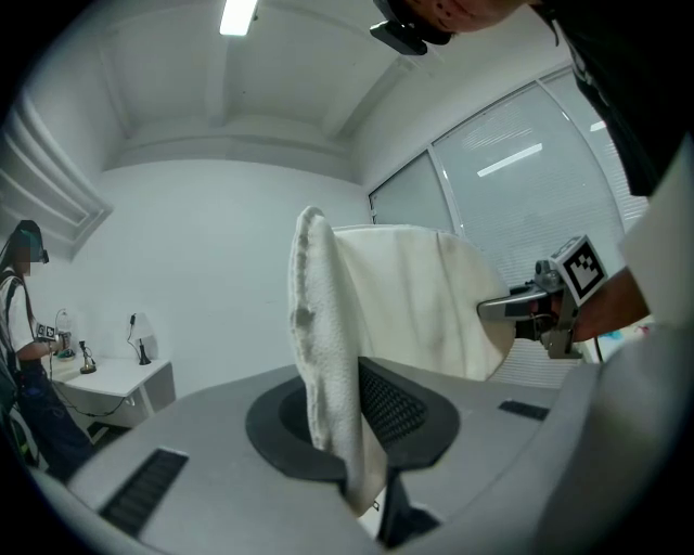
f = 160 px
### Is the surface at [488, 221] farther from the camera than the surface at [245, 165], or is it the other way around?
The surface at [245, 165]

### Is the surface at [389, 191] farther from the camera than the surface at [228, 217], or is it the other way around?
The surface at [389, 191]

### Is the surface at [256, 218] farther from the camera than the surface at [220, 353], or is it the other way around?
The surface at [256, 218]

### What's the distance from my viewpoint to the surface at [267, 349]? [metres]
1.27 m

